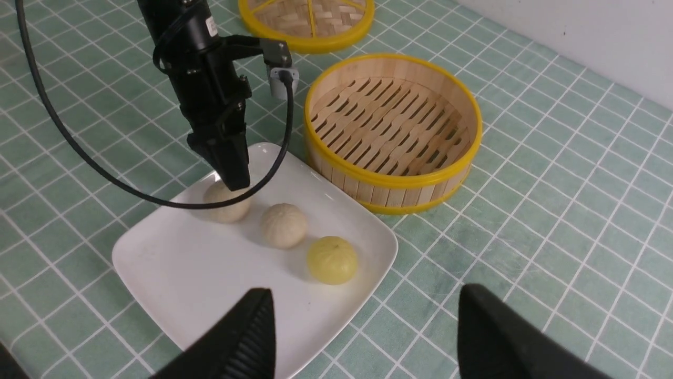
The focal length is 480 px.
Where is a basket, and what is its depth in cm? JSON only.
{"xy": [393, 116], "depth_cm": 64.9}
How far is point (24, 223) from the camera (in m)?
0.541
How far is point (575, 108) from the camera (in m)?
0.726
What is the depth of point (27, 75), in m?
0.685
